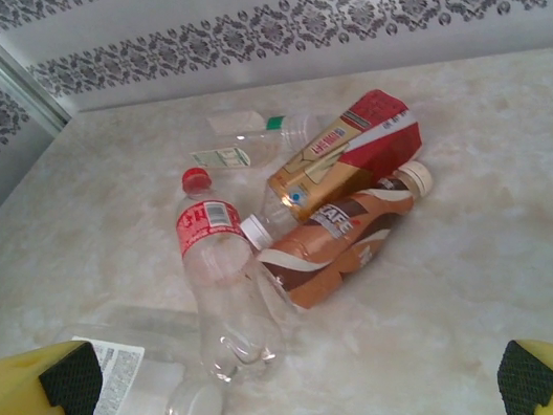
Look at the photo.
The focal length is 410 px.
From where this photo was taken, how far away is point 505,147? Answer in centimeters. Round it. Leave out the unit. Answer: 36
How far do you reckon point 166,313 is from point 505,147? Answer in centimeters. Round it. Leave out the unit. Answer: 36
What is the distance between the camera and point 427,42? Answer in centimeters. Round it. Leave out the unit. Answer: 47
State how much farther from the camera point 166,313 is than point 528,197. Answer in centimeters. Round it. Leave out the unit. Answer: 8
